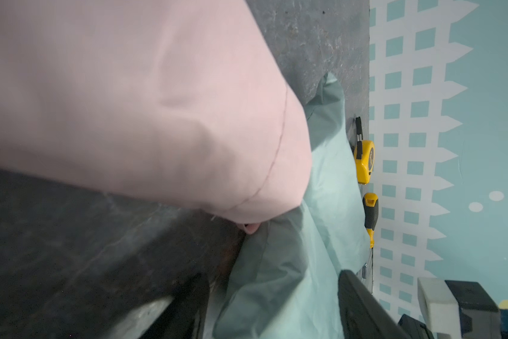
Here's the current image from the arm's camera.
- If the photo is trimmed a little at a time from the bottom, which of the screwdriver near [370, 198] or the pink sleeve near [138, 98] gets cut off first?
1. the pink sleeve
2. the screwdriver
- 2. the screwdriver
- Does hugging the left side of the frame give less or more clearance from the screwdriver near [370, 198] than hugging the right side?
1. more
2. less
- 1. more
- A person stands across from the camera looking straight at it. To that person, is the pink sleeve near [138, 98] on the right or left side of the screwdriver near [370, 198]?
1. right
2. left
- 1. right
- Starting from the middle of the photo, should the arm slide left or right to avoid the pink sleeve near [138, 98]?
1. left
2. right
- 2. right
